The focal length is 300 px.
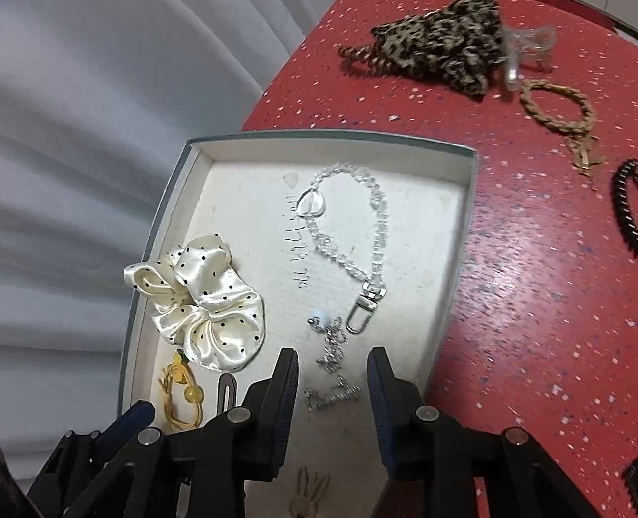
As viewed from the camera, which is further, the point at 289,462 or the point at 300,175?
the point at 300,175

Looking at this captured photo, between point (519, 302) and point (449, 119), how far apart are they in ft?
0.41

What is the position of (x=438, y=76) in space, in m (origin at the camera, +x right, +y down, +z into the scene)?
(0.085, -0.136, 0.181)

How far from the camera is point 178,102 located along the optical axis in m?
0.36

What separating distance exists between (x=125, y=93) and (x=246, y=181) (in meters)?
0.26

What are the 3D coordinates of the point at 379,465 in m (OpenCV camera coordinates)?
(0.033, 0.115, 0.138)

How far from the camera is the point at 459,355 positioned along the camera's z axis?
140 mm

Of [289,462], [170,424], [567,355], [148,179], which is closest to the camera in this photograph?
[567,355]

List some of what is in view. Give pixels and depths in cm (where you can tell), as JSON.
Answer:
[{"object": "leopard scrunchie", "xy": [442, 45], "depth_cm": 15.2}, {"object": "silver charm chain", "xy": [332, 340]}, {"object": "braided bracelet", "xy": [558, 104]}, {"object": "red table", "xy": [560, 291], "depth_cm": 12.4}, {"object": "black spiral tie", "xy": [636, 210]}]

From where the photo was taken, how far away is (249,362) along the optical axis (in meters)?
0.18

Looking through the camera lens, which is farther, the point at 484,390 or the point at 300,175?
the point at 300,175

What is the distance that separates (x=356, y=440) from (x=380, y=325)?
67 mm

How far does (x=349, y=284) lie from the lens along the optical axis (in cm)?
16.8

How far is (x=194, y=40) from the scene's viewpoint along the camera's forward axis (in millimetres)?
310

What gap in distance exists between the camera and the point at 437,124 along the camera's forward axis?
0.17 metres

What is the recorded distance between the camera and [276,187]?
20.5 centimetres

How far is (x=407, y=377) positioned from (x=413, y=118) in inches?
6.43

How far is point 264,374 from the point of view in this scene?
0.18m
